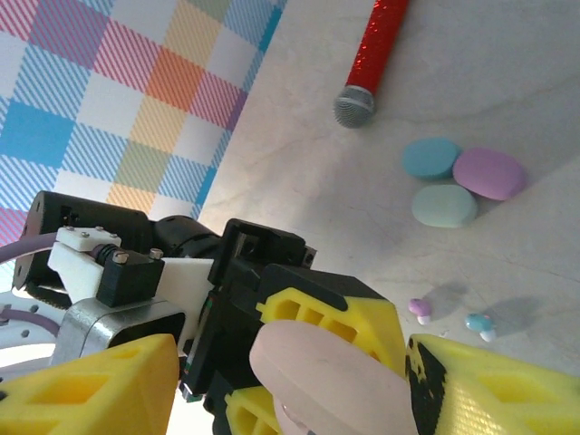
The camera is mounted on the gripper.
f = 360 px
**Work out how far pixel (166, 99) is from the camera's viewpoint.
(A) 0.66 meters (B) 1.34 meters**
(A) 0.66 meters

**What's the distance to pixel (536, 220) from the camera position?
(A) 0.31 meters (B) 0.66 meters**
(A) 0.31 meters

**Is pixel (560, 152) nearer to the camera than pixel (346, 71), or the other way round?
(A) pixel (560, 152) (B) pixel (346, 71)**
(A) pixel (560, 152)

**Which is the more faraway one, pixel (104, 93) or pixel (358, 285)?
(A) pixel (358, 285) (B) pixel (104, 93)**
(B) pixel (104, 93)

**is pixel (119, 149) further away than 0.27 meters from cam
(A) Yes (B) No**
(A) Yes

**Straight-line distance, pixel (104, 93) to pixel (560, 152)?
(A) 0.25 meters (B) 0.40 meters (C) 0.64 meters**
(C) 0.64 meters

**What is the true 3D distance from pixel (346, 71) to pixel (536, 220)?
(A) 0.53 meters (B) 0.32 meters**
(B) 0.32 meters

